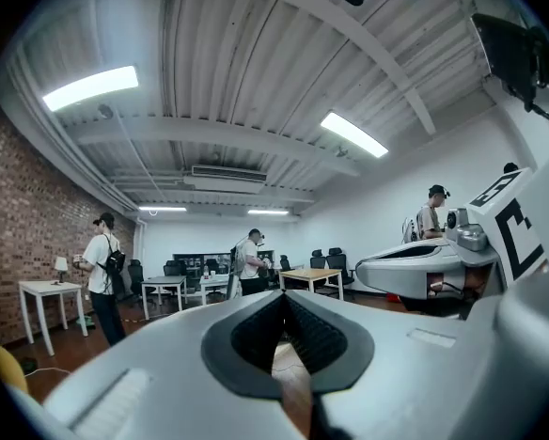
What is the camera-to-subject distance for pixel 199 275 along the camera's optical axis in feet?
14.385

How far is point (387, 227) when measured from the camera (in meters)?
2.326

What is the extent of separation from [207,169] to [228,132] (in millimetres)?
872

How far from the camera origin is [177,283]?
237.4 centimetres

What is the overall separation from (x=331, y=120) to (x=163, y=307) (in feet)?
15.708

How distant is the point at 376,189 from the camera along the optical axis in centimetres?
252.2

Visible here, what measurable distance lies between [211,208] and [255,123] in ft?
11.083

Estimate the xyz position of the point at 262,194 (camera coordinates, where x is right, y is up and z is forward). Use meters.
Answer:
(-0.309, 0.676, 3.671)

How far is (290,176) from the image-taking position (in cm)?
338.3

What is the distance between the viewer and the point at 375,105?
4.551 feet

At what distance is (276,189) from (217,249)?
9.291 feet

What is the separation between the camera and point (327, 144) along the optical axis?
226.8 cm

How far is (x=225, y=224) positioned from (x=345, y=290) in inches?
168.24

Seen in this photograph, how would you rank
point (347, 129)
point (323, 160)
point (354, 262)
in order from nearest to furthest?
point (347, 129)
point (323, 160)
point (354, 262)

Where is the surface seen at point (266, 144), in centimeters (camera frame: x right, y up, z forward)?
(-12.6, 110.4, 193.5)

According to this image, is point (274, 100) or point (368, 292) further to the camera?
point (368, 292)

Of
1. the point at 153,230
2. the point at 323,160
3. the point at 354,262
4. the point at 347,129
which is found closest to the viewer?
the point at 347,129

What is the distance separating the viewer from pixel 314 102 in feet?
4.866

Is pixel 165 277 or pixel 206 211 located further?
pixel 206 211

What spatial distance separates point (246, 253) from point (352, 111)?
8.544 feet

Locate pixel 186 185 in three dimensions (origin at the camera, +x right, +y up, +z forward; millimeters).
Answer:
(-1964, 765, 2883)

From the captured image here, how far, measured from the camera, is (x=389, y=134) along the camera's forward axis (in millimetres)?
1868

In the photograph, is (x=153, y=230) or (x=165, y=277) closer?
(x=165, y=277)
